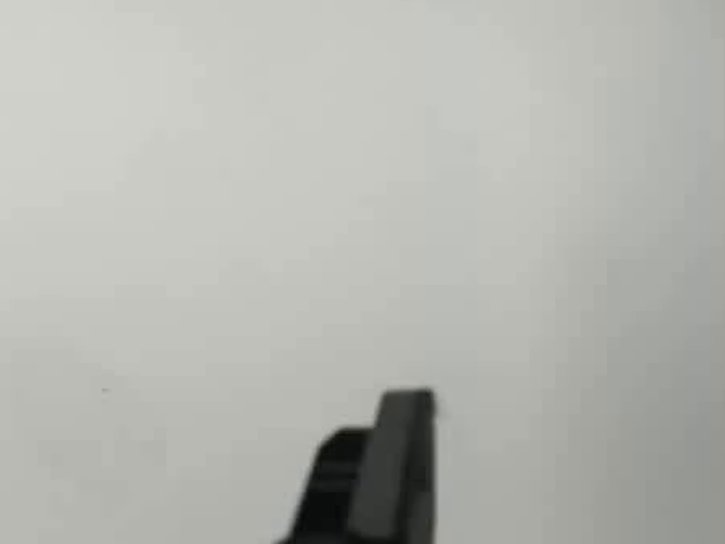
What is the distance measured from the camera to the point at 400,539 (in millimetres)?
123

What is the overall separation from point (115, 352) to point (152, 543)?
0.380 ft

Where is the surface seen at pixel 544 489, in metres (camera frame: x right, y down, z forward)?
(0.102, 0.122, 0.653)

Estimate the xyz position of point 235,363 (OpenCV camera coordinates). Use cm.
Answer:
(-6.8, 5.1, 67.3)

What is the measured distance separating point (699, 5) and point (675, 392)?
0.669 ft

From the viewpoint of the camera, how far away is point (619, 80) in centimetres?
59.9

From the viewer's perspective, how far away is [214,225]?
2.158 feet

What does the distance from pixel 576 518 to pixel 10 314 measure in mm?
335

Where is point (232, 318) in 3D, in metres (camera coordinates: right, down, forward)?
(-0.069, 0.026, 0.667)

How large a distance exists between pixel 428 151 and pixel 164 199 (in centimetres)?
14.6

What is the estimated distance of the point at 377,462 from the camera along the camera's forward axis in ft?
0.447

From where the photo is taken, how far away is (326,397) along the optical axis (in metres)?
0.666

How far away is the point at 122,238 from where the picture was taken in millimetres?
670

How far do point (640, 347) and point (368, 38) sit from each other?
21.6 centimetres

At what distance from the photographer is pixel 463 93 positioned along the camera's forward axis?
61.6 cm

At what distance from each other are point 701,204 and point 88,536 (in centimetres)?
40.0

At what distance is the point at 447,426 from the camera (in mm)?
656

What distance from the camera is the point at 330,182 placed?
0.640 m
